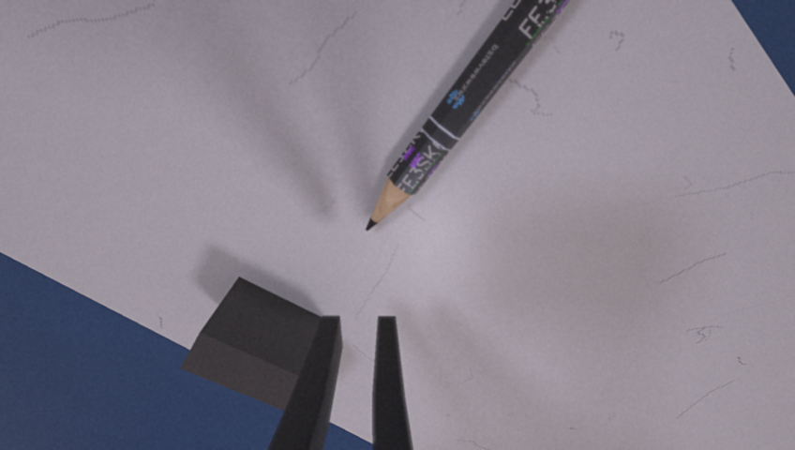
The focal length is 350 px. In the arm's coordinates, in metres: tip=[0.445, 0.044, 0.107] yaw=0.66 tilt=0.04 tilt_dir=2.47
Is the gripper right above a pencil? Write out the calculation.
Pencil: pixel (466, 99)
Going straight down, the gripper lands at: (371, 255)
Gap right in the image ≈ 0.027 m
Gap up in the image ≈ 0.055 m
Image right, in the arm's axes = (cos(yaw), sin(yaw)) = (cos(0.66), sin(0.66)) = (0.790, 0.613)
Image up, in the arm's axes = (-sin(yaw), cos(yaw)) = (-0.613, 0.790)
Move = gap right * image right + gap up * image up = 0.027 * (0.790, 0.613) + 0.055 * (-0.613, 0.790) = (-0.012, 0.060) m
Target = tip + move = (0.445, 0.044) + (-0.012, 0.060) = (0.433, 0.104) m
Distance to move = sqrt((-0.012)^2 + 0.060^2) = 0.061 m
Lined up (within 0.02 m)? 0.061 >= 0.02, so no
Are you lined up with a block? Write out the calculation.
Block: pixel (254, 344)
Going straight down, the gripper lands at: (371, 255)
Gap right in the image ≈ -0.036 m
Gap up in the image ≈ -0.018 m
Image right, in the arm's axes = (cos(yaw), sin(yaw)) = (cos(0.66), sin(0.66)) = (0.790, 0.613)
Image up, in the arm's axes = (-sin(yaw), cos(yaw)) = (-0.613, 0.790)
Move = gap right * image right + gap up * image up = -0.036 * (0.790, 0.613) + (-0.018) * (-0.613, 0.790) = (-0.017, -0.036) m
Target = tip + move = (0.445, 0.044) + (-0.017, -0.036) = (0.428, 0.008) m
Distance to move = sqrt((-0.017)^2 + (-0.036)^2) = 0.040 m
Lined up (within 0.02 m)? 0.040 >= 0.02, so no
